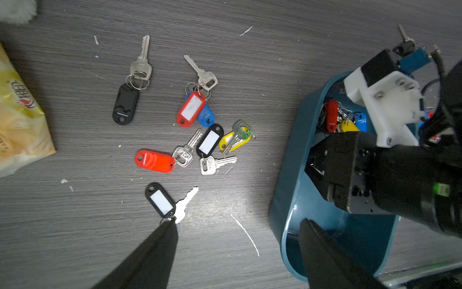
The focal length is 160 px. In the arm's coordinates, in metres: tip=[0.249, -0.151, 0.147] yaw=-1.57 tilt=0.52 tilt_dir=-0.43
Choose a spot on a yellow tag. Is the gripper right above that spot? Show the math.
Yellow tag: pixel (227, 139)
Spot straight below the gripper: (211, 178)
Error right in the image ≈ 0.021 m
Error up in the image ≈ 0.051 m
Image right, in the arm's axes = (cos(yaw), sin(yaw)) = (cos(-1.57), sin(-1.57)) = (0.001, -1.000)
Image up, in the arm's axes = (-sin(yaw), cos(yaw)) = (1.000, 0.001)
Move = error right * image right + error up * image up = 0.021 * (0.001, -1.000) + 0.051 * (1.000, 0.001) = (0.051, -0.021) m
Goal = tip + move = (0.249, -0.151) + (0.051, -0.021) = (0.300, -0.172) m
Length of the move = sqrt(0.051^2 + (-0.021)^2) = 0.055 m
Lined up (within 0.02 m)? 0.055 >= 0.02, so no
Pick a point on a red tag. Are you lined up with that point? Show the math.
Red tag: pixel (186, 115)
Spot straight below the gripper: (211, 178)
Error right in the image ≈ -0.034 m
Error up in the image ≈ 0.080 m
Image right, in the arm's axes = (cos(yaw), sin(yaw)) = (cos(-1.57), sin(-1.57)) = (0.001, -1.000)
Image up, in the arm's axes = (-sin(yaw), cos(yaw)) = (1.000, 0.001)
Move = error right * image right + error up * image up = -0.034 * (0.001, -1.000) + 0.080 * (1.000, 0.001) = (0.080, 0.034) m
Goal = tip + move = (0.249, -0.151) + (0.080, 0.034) = (0.329, -0.117) m
Length of the move = sqrt(0.080^2 + 0.034^2) = 0.087 m
Lined up (within 0.02 m)? 0.087 >= 0.02, so no
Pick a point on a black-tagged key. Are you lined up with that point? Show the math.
Black-tagged key: pixel (127, 95)
Spot straight below the gripper: (211, 178)
Error right in the image ≈ -0.104 m
Error up in the image ≈ 0.101 m
Image right, in the arm's axes = (cos(yaw), sin(yaw)) = (cos(-1.57), sin(-1.57)) = (0.001, -1.000)
Image up, in the arm's axes = (-sin(yaw), cos(yaw)) = (1.000, 0.001)
Move = error right * image right + error up * image up = -0.104 * (0.001, -1.000) + 0.101 * (1.000, 0.001) = (0.101, 0.104) m
Goal = tip + move = (0.249, -0.151) + (0.101, 0.104) = (0.350, -0.047) m
Length of the move = sqrt(0.101^2 + 0.104^2) = 0.145 m
Lined up (within 0.02 m)? 0.145 >= 0.02, so no
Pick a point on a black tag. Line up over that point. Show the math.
Black tag: pixel (212, 136)
Spot straight below the gripper: (211, 178)
Error right in the image ≈ 0.000 m
Error up in the image ≈ 0.054 m
Image right, in the arm's axes = (cos(yaw), sin(yaw)) = (cos(-1.57), sin(-1.57)) = (0.001, -1.000)
Image up, in the arm's axes = (-sin(yaw), cos(yaw)) = (1.000, 0.001)
Move = error right * image right + error up * image up = 0.000 * (0.001, -1.000) + 0.054 * (1.000, 0.001) = (0.054, 0.000) m
Goal = tip + move = (0.249, -0.151) + (0.054, 0.000) = (0.303, -0.151) m
Length of the move = sqrt(0.054^2 + 0.000^2) = 0.054 m
Already lined up (within 0.02 m)? 0.054 >= 0.02, so no
